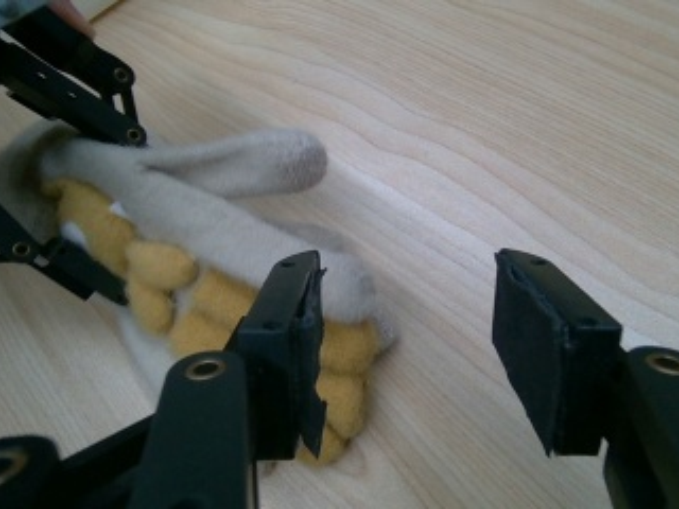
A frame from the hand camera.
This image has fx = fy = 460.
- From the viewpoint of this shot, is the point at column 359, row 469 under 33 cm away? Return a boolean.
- true
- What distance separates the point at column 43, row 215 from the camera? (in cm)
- 18.3 cm
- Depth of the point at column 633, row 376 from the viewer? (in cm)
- 6.3 cm
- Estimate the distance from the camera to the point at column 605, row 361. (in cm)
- 6.9 cm
